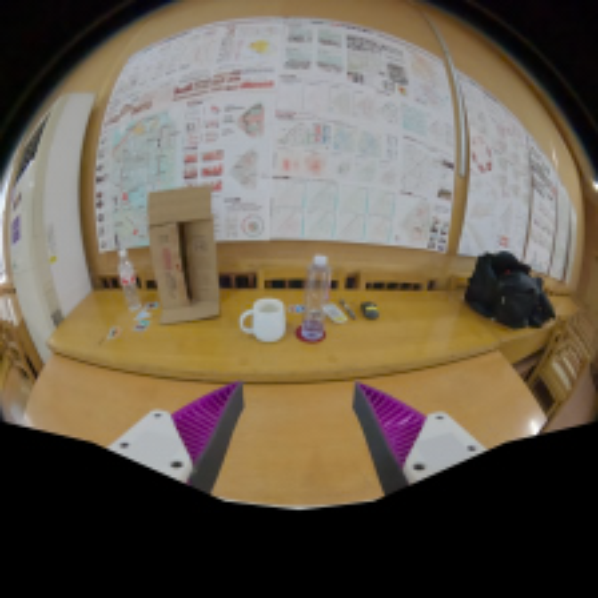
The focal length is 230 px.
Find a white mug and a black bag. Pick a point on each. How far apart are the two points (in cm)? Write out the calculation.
White mug: at (268, 316), depth ≈ 58.4 cm
Black bag: at (489, 289), depth ≈ 73.8 cm
Offset in the image plane ≈ 89.0 cm
Depth offset = 73.8 − 58.4 = 15.4 cm
Straight-line distance = √(offset in the image plane² + depth offset²) = √(89.0² + 15.4²) = 90.3 cm
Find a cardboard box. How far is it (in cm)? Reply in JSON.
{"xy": [182, 222], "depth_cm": 66.5}
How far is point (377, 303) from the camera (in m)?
0.872
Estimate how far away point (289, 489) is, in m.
0.317
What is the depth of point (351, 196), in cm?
81.9
